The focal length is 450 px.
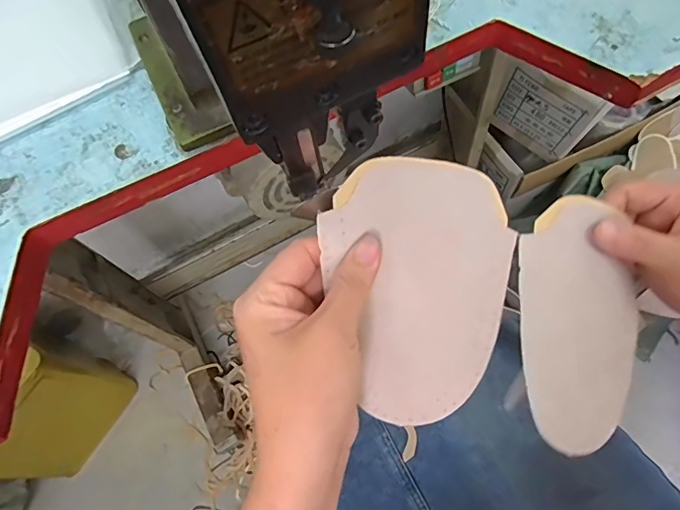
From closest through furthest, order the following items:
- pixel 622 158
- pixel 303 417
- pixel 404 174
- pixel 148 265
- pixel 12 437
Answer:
pixel 303 417
pixel 404 174
pixel 12 437
pixel 622 158
pixel 148 265

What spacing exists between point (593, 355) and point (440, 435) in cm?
26.4

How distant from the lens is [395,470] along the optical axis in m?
0.461

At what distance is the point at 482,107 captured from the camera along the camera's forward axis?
2.729 ft

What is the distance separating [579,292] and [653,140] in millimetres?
992

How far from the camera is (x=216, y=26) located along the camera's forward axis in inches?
4.62

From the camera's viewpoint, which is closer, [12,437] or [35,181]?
[35,181]

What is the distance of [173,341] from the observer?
0.997 meters

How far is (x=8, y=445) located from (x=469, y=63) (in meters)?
1.050

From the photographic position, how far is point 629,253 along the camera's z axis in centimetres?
24.7

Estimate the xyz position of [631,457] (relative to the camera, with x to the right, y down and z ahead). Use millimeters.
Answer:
(289, 201, 421)

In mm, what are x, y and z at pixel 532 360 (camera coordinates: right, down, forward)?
(103, 57, 231)

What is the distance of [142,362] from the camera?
113.4cm

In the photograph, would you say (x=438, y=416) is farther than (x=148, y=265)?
No

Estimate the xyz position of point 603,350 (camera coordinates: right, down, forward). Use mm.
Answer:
(153, 56, 247)

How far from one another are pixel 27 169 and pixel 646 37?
0.619m

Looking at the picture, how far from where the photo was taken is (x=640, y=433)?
94.1 centimetres

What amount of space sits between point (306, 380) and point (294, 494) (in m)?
0.048

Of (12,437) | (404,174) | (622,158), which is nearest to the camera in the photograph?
(404,174)

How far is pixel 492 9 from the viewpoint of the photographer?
470 millimetres

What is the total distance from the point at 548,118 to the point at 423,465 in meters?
0.713

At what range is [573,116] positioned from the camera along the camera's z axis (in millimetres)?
803

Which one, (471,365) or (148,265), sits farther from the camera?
(148,265)
